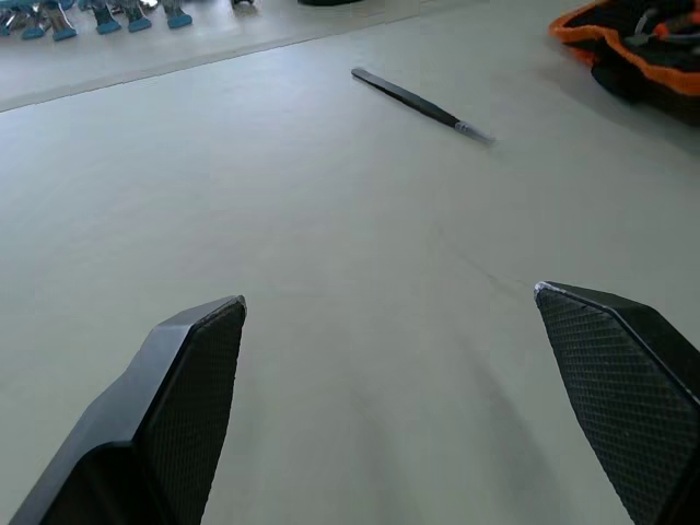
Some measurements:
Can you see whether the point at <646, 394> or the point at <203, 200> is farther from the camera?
point at <203, 200>
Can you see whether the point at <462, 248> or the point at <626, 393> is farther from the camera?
point at <462, 248>
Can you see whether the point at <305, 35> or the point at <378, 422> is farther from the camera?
point at <305, 35>
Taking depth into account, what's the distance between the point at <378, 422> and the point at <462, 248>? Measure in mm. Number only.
76
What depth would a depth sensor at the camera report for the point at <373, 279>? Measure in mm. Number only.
162
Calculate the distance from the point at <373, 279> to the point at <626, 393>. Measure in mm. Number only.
100
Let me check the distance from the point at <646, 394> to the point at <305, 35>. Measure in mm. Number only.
350
